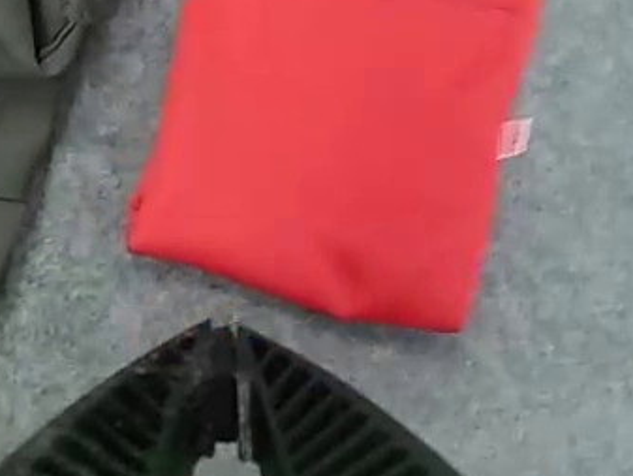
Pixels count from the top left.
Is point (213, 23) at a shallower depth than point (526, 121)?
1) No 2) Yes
2)
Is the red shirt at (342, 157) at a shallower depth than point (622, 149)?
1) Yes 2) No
1)
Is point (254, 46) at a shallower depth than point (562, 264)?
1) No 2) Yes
2)
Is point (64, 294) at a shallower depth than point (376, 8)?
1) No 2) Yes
2)
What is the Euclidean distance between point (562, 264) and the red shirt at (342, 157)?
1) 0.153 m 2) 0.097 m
1)
